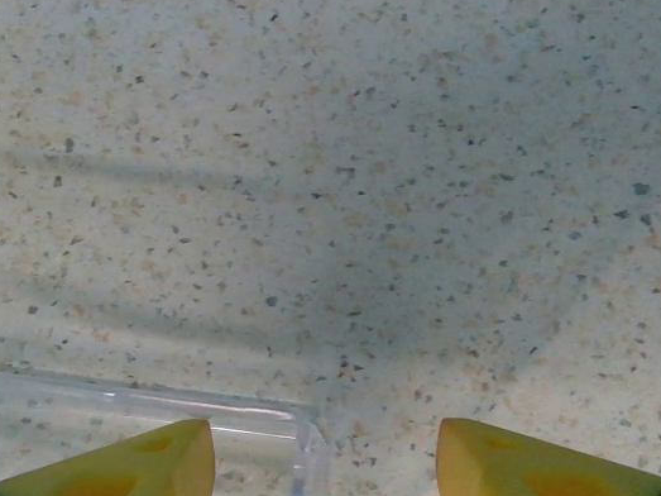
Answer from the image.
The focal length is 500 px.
camera depth of the spot at pixel 67,115 (metres) ... 0.152
distance camera to the spot at pixel 643,277 (metres) ... 0.140
the spot at pixel 392,95 depth (from camera) (metres) ... 0.148
the spot at pixel 105,223 depth (from camera) (metres) ... 0.149
nearer of the spot at pixel 341,172 and the spot at pixel 521,462 ... spot at pixel 521,462
camera-to-spot at pixel 311,246 distance (metres) ... 0.145
